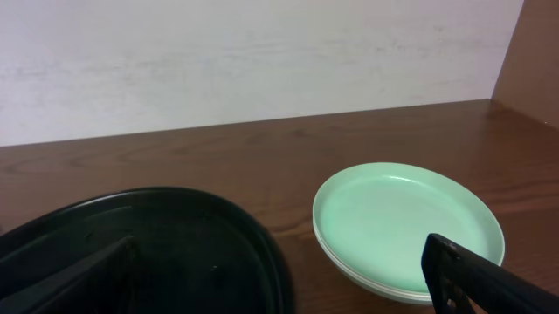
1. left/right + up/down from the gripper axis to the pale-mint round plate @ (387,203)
Right: 0.136m / down: 0.129m.
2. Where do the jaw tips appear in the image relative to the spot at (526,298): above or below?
Above.
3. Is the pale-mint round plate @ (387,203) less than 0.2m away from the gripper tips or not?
No.
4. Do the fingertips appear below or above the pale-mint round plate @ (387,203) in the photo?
Below.
